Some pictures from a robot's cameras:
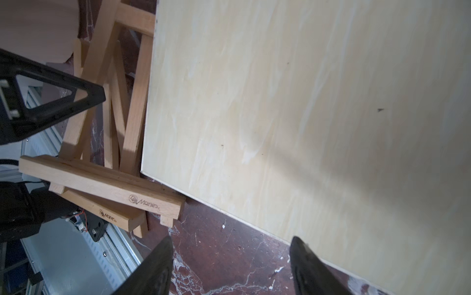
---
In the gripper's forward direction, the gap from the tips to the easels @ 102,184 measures 92 mm.
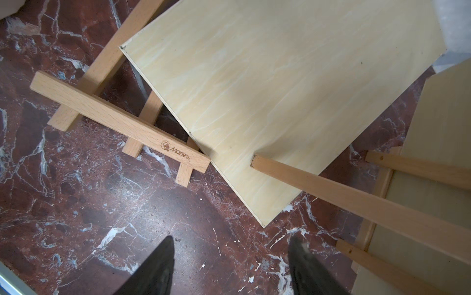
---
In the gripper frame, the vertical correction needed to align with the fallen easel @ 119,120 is 33 mm up.
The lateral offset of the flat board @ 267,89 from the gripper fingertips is 51 mm right.
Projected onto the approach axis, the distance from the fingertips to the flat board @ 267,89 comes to 182 mm.
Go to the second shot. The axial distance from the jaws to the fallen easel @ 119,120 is 111 mm.
